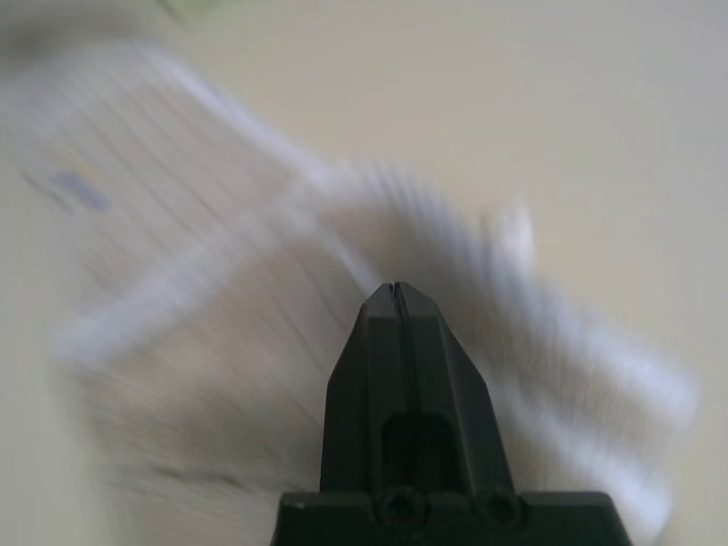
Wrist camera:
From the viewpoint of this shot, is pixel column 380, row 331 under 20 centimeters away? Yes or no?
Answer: yes
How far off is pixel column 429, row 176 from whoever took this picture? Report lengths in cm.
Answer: approximately 20.7 centimeters
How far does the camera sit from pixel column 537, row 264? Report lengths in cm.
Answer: approximately 16.8 centimeters
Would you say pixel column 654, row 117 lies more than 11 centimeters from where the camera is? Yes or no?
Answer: yes
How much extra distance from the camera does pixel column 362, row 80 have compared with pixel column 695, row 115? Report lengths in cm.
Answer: approximately 7.9 centimeters
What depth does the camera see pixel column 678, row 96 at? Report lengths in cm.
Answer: approximately 20.0 centimeters
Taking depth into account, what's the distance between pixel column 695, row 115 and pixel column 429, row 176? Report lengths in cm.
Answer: approximately 11.6 centimeters
